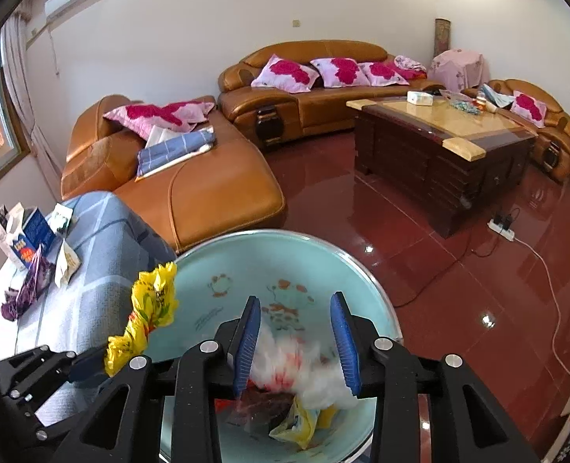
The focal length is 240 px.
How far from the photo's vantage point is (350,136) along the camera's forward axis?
1.85 m

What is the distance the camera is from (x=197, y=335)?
0.834 ft

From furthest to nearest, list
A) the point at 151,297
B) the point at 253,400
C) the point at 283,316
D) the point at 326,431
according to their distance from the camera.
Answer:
the point at 283,316 > the point at 253,400 > the point at 326,431 > the point at 151,297

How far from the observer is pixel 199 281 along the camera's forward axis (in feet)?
0.79

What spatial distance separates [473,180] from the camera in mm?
749

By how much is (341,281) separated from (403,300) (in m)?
0.72

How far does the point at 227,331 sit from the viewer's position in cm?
8.9

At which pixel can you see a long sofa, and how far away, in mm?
[316,97], 1619 mm

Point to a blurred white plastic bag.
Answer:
(296, 363)

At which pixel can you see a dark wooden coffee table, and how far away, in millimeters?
[432, 139], 780 millimeters

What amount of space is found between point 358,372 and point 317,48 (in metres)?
2.70

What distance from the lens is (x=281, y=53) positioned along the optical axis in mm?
1865

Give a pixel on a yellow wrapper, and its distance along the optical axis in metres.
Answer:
[300, 421], 0.191 metres

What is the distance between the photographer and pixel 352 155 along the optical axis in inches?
62.80

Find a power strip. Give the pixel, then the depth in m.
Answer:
(499, 228), 0.876 m

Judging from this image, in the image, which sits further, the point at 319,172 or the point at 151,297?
the point at 319,172

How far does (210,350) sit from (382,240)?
103.9 centimetres

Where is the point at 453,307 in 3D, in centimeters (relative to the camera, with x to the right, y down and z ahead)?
(62.0, 27.4, 70.1)

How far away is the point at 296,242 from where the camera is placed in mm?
217

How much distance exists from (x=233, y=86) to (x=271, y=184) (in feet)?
5.36

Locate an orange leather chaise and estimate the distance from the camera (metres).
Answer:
(202, 195), 0.758 metres

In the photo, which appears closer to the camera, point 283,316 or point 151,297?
point 151,297

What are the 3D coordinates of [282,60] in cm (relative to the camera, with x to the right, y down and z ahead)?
(-3.2, -154.1, 178.9)
